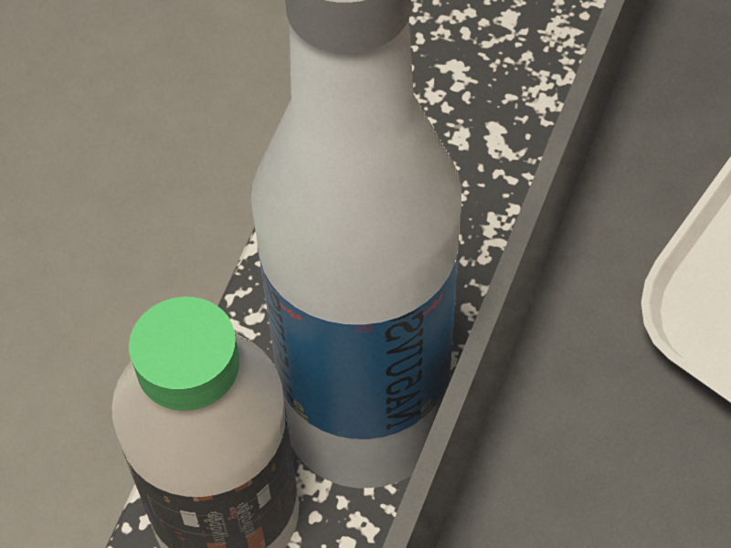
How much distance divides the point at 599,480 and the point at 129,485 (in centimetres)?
105.6

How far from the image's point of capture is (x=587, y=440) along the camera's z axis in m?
0.504

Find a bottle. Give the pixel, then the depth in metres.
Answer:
(206, 431), 0.404 metres

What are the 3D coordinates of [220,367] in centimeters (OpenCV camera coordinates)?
(-4.0, 2.6, 39.0)

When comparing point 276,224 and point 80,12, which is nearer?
point 276,224

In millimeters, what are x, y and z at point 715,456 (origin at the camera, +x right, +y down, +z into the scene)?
(125, 65, 500)

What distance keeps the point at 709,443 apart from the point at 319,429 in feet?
0.471

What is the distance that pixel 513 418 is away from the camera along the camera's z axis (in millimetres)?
509

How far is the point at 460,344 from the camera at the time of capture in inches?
20.85

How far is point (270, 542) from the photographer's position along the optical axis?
1.544ft

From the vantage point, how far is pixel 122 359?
1568mm

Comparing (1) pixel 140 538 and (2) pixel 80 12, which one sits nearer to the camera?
(1) pixel 140 538

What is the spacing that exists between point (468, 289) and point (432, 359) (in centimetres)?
10.7

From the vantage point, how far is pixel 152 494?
0.432m

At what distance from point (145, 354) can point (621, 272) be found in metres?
0.221

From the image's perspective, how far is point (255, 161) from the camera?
1.715 m

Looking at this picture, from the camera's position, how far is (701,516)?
487 mm

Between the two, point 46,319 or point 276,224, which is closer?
point 276,224
